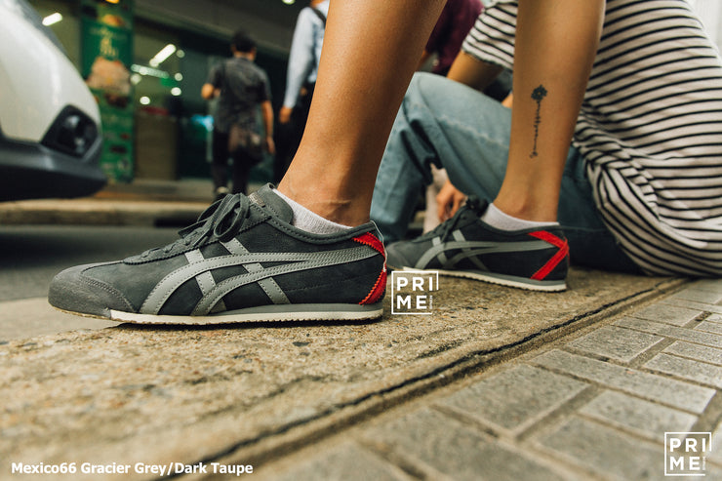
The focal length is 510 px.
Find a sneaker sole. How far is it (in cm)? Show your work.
Pixel: (258, 314)
Edges: (64, 311), (381, 311)
Span in pixels = 381 - 64 = 317 px
Actual span ~ 25.9 cm
Depth = focal length * actual span / span in pixels = 510 * 25.9 / 317 = 41.7 cm
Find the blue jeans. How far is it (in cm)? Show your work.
Pixel: (474, 167)
Edges: (394, 128), (638, 268)
Span in pixels = sqrt((638 - 394)**2 + (268 - 128)**2) = 281 px
Actual span ~ 40.1 cm
Depth = focal length * actual span / span in pixels = 510 * 40.1 / 281 = 72.8 cm
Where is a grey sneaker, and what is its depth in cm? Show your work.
Pixel: (235, 273)
Edges: (51, 288), (384, 259)
Span in pixels = sqrt((384 - 51)**2 + (288 - 259)**2) = 334 px
Actual span ~ 27.0 cm
Depth = focal length * actual span / span in pixels = 510 * 27.0 / 334 = 41.2 cm
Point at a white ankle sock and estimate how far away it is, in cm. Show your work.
Pixel: (311, 219)
Edges: (273, 190), (341, 231)
Span in pixels = sqrt((341 - 273)**2 + (231 - 190)**2) = 79 px
Actual span ~ 6.6 cm
Depth = focal length * actual span / span in pixels = 510 * 6.6 / 79 = 42.6 cm
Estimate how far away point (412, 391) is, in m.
0.311
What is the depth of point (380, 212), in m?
0.762
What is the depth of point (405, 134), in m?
0.741
